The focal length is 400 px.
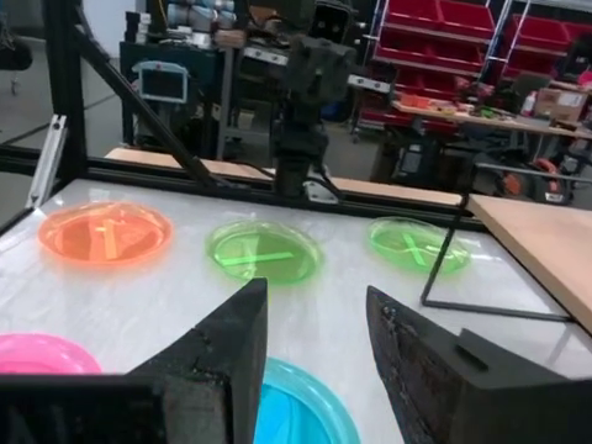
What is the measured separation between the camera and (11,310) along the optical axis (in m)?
0.354

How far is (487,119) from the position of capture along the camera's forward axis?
2.774 meters

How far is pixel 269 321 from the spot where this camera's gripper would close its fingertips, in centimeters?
31.2

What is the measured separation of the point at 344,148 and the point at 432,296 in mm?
3042

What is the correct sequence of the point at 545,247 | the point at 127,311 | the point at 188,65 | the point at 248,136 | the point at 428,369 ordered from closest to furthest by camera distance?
1. the point at 428,369
2. the point at 545,247
3. the point at 127,311
4. the point at 188,65
5. the point at 248,136

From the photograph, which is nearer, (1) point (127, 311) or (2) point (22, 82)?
(1) point (127, 311)

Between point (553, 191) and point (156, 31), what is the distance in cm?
235.6

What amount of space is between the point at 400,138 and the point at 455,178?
46.1cm

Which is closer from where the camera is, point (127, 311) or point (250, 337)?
point (250, 337)

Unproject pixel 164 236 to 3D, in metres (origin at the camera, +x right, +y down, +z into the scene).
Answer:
(-0.169, 0.018, 0.505)

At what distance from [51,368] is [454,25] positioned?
12.508ft

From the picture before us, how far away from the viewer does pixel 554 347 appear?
0.457 m

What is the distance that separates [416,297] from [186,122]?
2392 mm

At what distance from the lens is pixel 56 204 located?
1.737 feet

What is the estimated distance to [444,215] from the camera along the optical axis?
698 millimetres

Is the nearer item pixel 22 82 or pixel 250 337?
pixel 250 337

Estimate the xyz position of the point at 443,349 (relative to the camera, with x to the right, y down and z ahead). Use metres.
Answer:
(0.025, 0.021, 0.068)

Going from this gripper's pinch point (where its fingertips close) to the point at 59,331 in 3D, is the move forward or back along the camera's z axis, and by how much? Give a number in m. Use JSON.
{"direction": "forward", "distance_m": 0.234}

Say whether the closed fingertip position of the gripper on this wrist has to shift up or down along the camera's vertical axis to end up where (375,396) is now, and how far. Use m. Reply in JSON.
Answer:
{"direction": "down", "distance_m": 0.133}

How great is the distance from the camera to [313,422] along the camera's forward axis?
1.036 feet

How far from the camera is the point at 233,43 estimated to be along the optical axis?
2.344 metres

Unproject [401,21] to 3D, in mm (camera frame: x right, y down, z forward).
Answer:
(869, -1660, 3359)

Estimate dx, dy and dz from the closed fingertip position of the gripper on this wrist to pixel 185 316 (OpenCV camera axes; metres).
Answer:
(-0.114, 0.075, 0.282)

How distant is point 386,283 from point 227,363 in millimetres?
467

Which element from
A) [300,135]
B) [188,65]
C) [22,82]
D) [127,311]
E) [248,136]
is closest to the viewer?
[127,311]

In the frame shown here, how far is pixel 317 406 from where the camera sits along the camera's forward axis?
0.328 metres

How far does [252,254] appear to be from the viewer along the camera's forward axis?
50.7 centimetres
